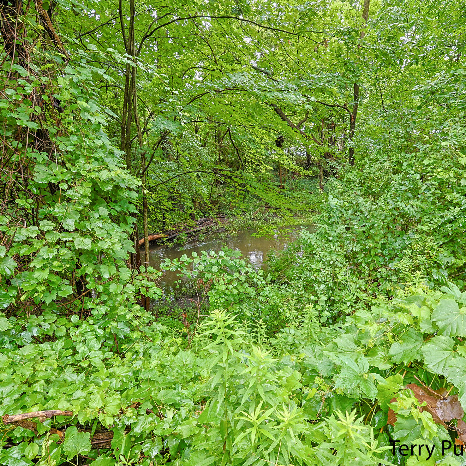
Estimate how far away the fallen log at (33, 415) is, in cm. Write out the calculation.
Edges: (2, 419), (71, 411)
Real span ~ 37.0 cm
Apparent span = sqrt((71 - 2)**2 + (419 - 411)**2) = 69 px
Focal length ~ 240 px
Depth = focal length * real span / apparent span = 240 * 37.0 / 69 = 128.7 cm
